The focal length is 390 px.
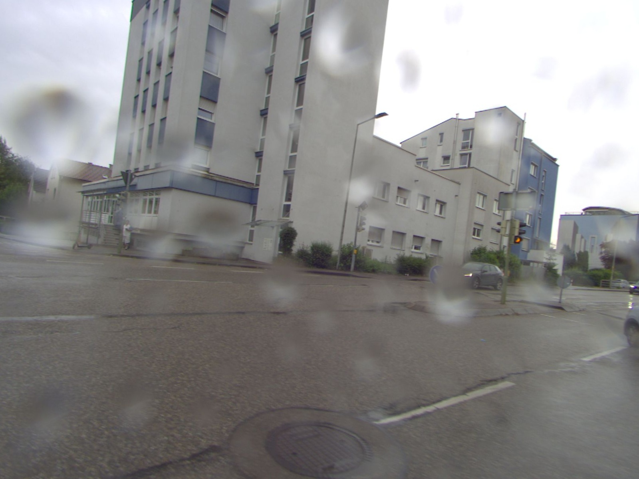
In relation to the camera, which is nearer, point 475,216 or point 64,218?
point 475,216

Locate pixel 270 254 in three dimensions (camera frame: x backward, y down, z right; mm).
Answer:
(-24523, 886, -2978)

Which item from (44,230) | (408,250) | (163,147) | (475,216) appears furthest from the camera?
(44,230)

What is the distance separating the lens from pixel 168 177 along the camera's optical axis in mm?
23891

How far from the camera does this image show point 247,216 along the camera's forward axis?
2705 centimetres

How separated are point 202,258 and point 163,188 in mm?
5777

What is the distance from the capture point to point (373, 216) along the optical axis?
2804 centimetres

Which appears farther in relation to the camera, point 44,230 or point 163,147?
point 44,230

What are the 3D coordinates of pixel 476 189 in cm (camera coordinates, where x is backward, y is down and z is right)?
(-3498, -433, 1417)

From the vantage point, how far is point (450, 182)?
112 feet

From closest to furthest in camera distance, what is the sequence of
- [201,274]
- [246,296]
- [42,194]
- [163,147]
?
[246,296] < [201,274] < [163,147] < [42,194]

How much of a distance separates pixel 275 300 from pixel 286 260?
1169 cm

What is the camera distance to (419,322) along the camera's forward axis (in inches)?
356

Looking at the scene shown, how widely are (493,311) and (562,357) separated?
5.14 meters

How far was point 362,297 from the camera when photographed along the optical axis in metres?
12.5

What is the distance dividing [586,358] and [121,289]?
9.57 m

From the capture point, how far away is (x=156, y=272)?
12.8 meters

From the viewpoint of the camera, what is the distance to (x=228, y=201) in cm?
2611

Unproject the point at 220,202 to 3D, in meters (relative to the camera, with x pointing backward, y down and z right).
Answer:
(-25.78, -2.23, -6.30)

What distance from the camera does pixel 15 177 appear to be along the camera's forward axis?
259 feet

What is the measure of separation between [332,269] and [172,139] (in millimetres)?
12203

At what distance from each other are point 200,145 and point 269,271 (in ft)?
35.6

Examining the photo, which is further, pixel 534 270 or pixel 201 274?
pixel 534 270
